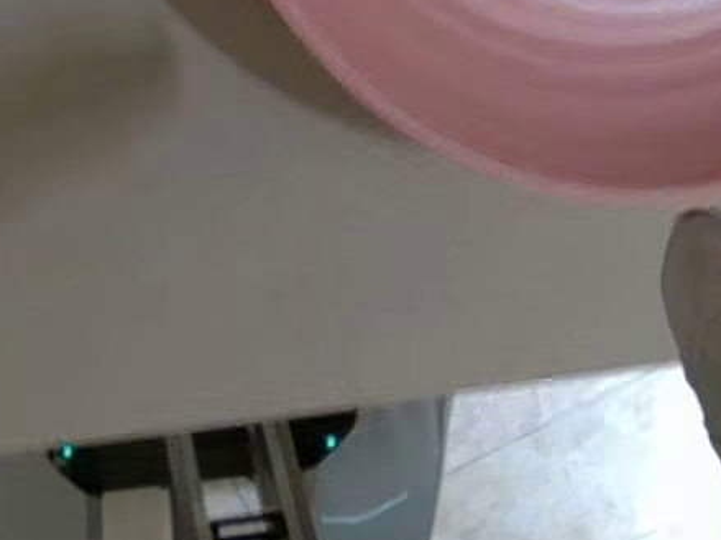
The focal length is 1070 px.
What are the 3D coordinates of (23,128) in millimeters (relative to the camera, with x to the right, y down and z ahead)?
(-57, -24, 177)

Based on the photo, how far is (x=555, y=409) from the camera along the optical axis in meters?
1.564

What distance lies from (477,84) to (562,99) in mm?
19

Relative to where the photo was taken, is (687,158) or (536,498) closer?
(687,158)

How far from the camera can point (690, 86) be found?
0.710 ft

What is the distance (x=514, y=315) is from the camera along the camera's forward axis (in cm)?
23.8

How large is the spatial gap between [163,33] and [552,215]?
9.3 centimetres

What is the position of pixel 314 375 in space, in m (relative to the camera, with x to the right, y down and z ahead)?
(-0.010, 0.022, 0.225)

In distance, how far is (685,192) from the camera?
0.668 feet

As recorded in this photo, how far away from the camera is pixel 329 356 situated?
0.224 meters

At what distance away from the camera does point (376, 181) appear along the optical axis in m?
0.208

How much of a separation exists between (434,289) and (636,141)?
0.162 feet

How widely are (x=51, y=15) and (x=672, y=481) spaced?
5.686 feet

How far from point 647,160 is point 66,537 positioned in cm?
99.6

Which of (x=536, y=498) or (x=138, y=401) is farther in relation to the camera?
(x=536, y=498)

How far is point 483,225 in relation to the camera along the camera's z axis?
22.3 centimetres

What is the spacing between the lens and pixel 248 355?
21.6cm

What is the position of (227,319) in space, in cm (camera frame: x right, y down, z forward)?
(-2.6, 1.0, 21.1)

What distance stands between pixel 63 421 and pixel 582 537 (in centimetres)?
165.0

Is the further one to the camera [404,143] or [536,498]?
[536,498]

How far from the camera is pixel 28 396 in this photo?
20.1cm
